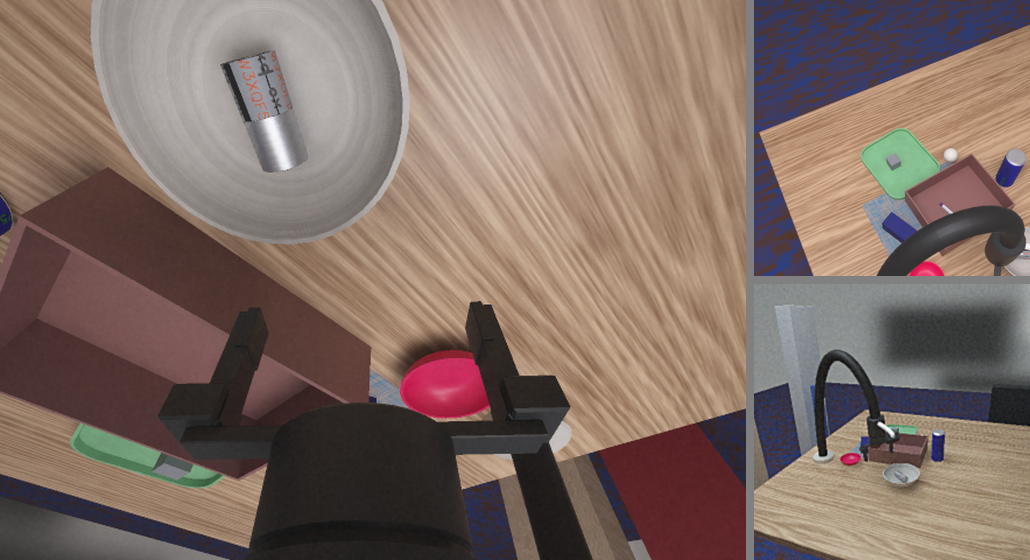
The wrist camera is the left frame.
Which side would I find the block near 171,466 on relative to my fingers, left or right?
left
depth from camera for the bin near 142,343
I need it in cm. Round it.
31 cm
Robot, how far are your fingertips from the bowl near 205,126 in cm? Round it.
14 cm
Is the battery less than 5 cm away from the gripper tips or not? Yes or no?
no
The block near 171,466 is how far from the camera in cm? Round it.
39 cm
